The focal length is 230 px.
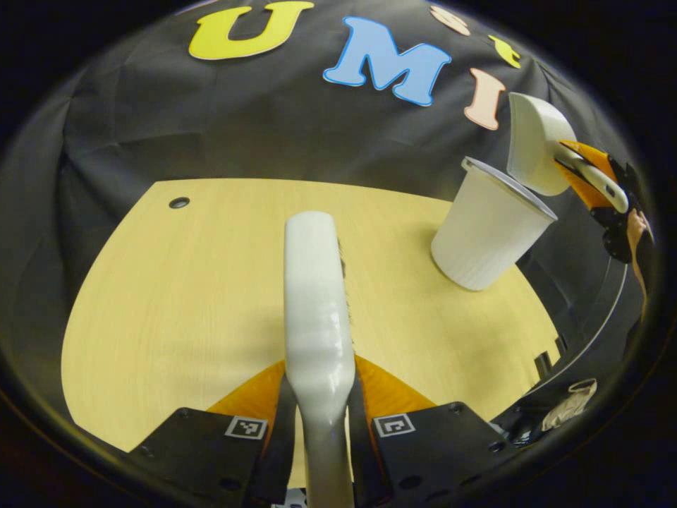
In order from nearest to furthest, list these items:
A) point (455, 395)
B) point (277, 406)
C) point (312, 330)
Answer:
1. point (277, 406)
2. point (312, 330)
3. point (455, 395)

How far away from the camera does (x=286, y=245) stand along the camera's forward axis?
0.488 feet

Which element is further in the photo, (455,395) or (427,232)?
(427,232)

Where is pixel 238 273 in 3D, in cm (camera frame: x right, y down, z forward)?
(-16.3, 3.6, 33.6)

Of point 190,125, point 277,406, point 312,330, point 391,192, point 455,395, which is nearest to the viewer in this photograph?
point 277,406

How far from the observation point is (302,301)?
0.401 feet

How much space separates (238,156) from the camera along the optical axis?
559 millimetres

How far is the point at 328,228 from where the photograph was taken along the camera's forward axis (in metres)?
0.157

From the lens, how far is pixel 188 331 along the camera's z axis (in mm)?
236

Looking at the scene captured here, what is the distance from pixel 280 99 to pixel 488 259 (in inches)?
26.50

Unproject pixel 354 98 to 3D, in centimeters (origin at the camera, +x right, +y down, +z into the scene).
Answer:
(6.1, -52.5, 51.2)

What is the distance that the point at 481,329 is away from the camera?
34.4cm

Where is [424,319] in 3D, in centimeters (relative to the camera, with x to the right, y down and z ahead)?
(14.6, 12.3, 33.9)

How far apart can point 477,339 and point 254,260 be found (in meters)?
0.434

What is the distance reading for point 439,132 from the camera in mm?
640

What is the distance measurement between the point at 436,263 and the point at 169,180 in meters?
0.812

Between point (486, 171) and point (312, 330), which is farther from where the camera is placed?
point (486, 171)

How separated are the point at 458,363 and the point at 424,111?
80.5cm

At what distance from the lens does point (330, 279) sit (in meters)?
0.133

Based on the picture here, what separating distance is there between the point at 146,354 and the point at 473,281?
58.1cm

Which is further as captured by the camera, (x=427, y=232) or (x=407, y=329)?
(x=427, y=232)

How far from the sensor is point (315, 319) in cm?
11.6

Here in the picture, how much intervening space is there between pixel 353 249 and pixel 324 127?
43.8 cm
